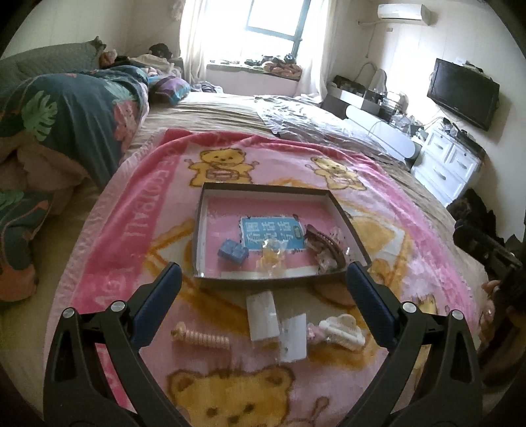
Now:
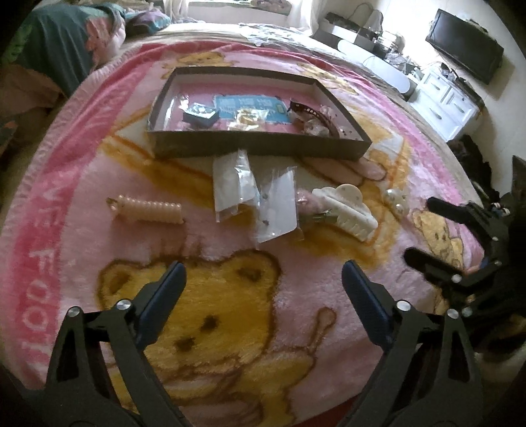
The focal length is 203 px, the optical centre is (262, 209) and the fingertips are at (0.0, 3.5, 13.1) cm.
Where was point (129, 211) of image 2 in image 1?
[189, 340]
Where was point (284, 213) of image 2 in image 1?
[298, 346]
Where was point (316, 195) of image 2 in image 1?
[321, 327]
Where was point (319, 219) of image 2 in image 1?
[322, 344]
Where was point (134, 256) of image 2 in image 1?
[195, 368]
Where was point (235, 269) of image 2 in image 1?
[265, 377]
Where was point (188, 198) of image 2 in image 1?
[230, 329]
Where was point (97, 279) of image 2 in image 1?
[166, 380]
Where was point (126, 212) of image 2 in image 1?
[186, 340]
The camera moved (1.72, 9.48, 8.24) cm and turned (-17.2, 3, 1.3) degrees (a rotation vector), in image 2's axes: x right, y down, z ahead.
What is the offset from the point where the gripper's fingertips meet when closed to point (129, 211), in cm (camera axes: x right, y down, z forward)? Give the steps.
Same point in image 1: (189, 340)
Lens distortion: significant, but it mostly cancels in the depth
With the camera's turn undone = (189, 340) rotated by (17.2, -3, -1.3) degrees = (189, 269)
Parallax in x = 189 - 129 = 60 px
Pixels from centre = 189 - 262 = -73 px
Depth = (focal length · move right - pixels from centre · move ahead) / parallax = (203 · 1.72 - (-73) · 8.24) / 60 = (349.16 - (-601.52)) / 60 = 950.68 / 60 = 15.8 cm
Right of the camera ≈ -12.3 cm
Down from the camera ≈ 0.2 cm
From the fingertips = (right, down, depth) - fingertips = (-12.3, 0.2, 15.8) - (0.0, 3.5, 13.1) = (-12.3, -3.3, 2.7) cm
If I closed now, would that point be between the fingertips? no
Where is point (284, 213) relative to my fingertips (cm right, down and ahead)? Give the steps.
Same point in image 1: (298, 346)
Lens distortion: too large to triangulate
Depth by eye ≈ 16.0 cm
Right of the camera = (x - centre x) · depth / focal length = (284 - 262) · 16.0 / 203 = 1.7 cm
Down from the camera = (y - centre y) · depth / focal length = (213 - 209) · 16.0 / 203 = 0.3 cm
From the fingertips = (right, down, depth) - fingertips = (1.7, 0.3, 16.0) - (0.0, 3.5, 13.1) = (1.7, -3.2, 2.9) cm
If I closed now, would that point be between the fingertips? no
